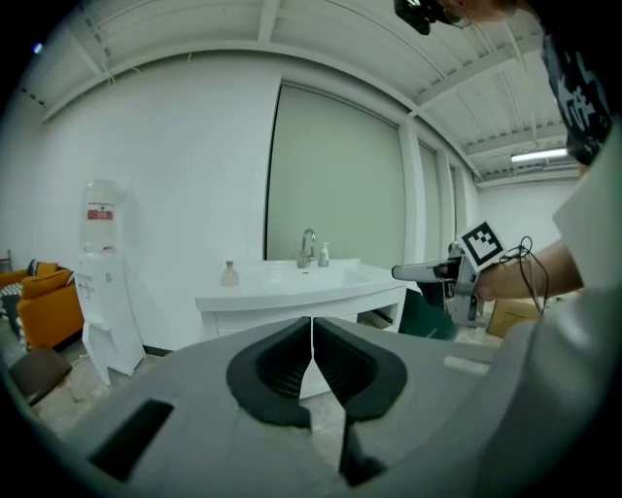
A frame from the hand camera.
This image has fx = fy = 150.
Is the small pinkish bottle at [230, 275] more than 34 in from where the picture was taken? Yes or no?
no
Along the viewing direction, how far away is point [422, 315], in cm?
82.0
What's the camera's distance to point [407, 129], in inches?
55.5
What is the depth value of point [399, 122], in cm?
145.1
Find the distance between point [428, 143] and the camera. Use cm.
170.9
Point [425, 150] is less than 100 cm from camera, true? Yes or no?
no
